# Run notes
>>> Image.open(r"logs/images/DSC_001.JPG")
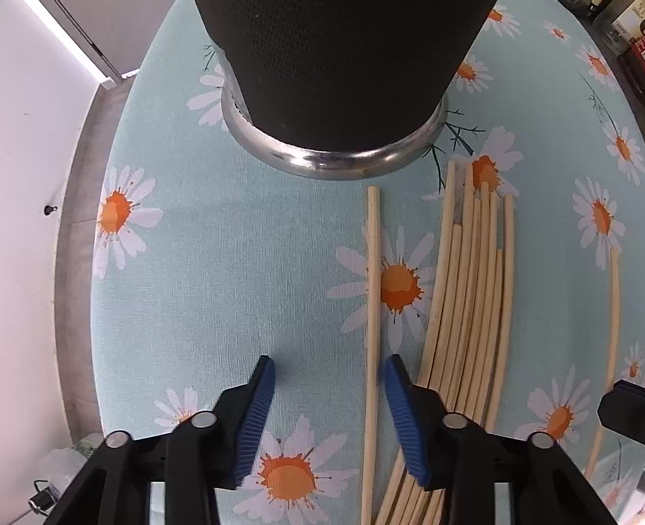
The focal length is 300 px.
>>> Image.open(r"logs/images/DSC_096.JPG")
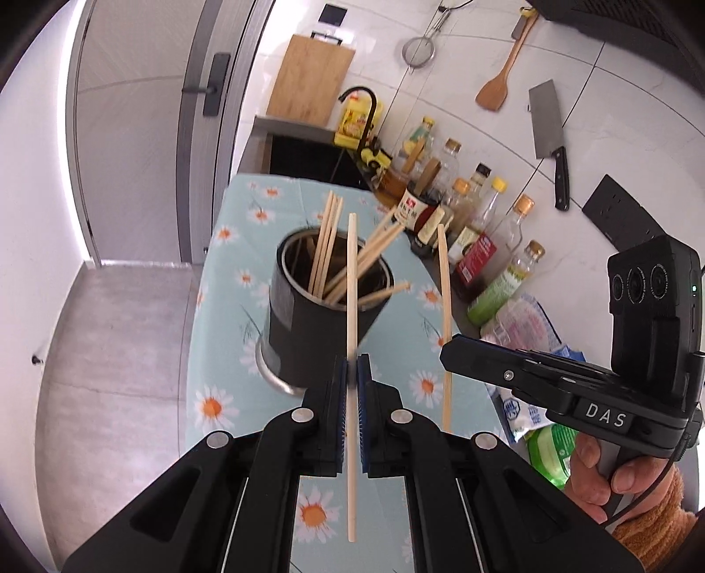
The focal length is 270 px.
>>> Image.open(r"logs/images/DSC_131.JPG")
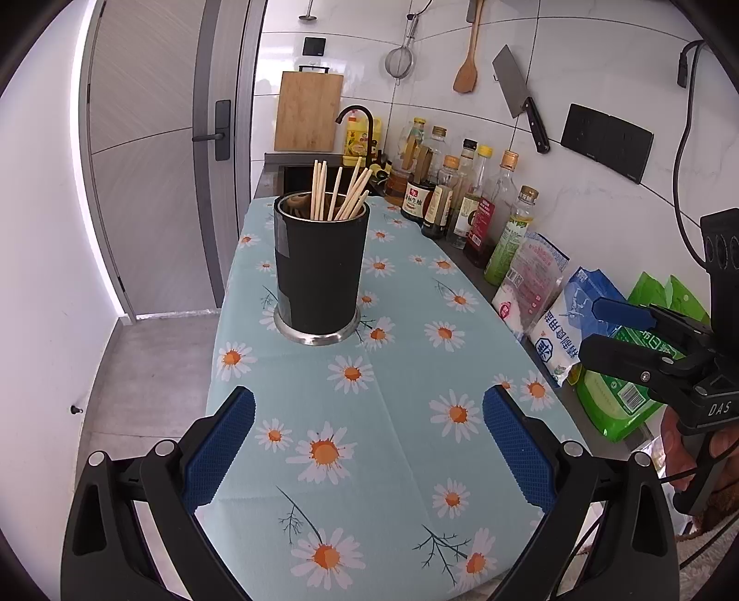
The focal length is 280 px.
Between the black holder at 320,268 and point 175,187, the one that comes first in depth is the black holder at 320,268.
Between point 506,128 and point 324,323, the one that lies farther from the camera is point 506,128.
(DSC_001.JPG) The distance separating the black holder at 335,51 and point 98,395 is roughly 0.189 m.
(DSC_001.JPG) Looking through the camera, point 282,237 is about 0.132 m away.
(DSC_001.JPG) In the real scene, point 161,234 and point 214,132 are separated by 0.058 m, point to point.
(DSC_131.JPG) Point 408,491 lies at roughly 0.230 m from the camera.
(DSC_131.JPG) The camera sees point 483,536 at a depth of 0.193 m.
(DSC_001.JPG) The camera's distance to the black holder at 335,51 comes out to 0.069 m.
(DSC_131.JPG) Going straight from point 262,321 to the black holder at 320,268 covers 0.138 m.
